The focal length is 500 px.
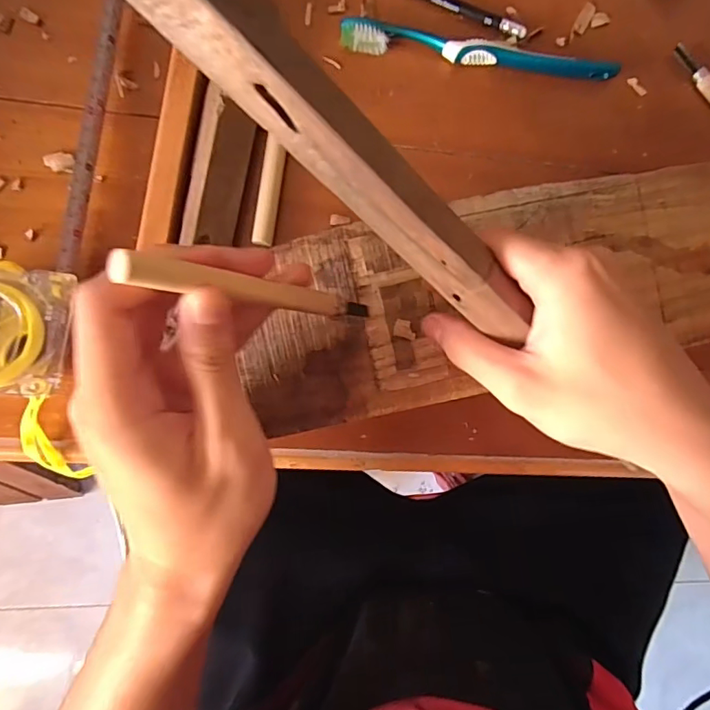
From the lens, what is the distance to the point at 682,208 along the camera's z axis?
0.942 ft

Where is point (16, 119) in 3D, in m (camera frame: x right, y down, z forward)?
(-0.194, -0.137, 0.324)

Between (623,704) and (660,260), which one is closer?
(660,260)

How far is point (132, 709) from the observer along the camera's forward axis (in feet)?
0.76

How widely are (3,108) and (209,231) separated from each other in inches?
5.61

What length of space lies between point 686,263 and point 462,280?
172 millimetres

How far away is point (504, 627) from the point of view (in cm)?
37.3

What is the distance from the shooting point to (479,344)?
9.06 inches

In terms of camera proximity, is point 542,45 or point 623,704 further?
point 623,704

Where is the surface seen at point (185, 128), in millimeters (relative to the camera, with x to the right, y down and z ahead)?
(-94, -130, 307)

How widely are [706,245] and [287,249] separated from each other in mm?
253

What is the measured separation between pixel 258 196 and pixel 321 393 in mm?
129

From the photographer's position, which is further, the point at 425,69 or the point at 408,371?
the point at 425,69

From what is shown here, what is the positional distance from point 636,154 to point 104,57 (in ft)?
1.11

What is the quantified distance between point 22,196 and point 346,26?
219 millimetres

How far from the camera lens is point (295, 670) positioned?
1.247 feet

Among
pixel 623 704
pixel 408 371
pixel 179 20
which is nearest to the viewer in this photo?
pixel 179 20

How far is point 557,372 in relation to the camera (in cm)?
20.1

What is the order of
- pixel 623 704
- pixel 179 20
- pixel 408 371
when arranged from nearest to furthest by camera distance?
1. pixel 179 20
2. pixel 408 371
3. pixel 623 704

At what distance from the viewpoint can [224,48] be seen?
18.1cm

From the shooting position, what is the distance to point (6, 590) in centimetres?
104.4

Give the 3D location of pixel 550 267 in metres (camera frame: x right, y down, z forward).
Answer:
(0.083, -0.036, 0.202)

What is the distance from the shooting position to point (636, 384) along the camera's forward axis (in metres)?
0.19
